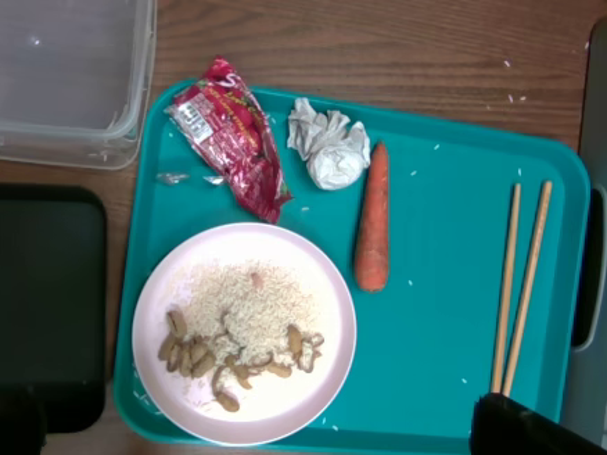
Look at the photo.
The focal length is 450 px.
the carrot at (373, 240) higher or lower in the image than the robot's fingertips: higher
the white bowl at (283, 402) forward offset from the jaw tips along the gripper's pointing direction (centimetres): 22.2
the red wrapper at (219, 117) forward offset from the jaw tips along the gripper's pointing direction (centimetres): 30.8
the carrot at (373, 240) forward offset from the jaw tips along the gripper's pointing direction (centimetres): 27.7
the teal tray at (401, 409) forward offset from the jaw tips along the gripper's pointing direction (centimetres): 23.7
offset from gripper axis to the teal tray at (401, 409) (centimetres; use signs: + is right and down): (13.2, 24.2)
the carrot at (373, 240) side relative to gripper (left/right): right
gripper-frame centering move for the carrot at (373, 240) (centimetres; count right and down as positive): (9.7, 8.8)
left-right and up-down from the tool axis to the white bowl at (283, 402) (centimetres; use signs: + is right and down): (2.1, 21.8)
